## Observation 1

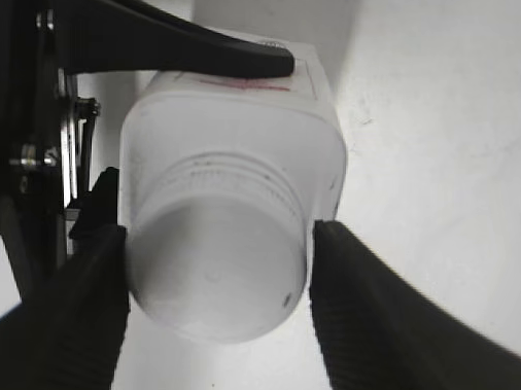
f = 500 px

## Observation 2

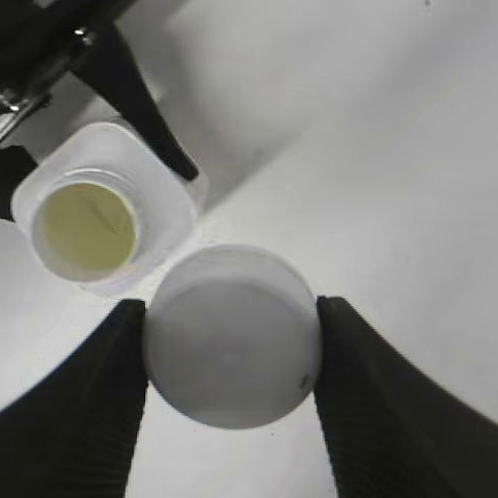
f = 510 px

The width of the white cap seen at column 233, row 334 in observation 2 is 3.7cm.
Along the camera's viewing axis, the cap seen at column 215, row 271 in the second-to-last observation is 10.7cm out.
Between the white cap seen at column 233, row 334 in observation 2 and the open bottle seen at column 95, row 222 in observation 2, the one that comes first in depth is the white cap.
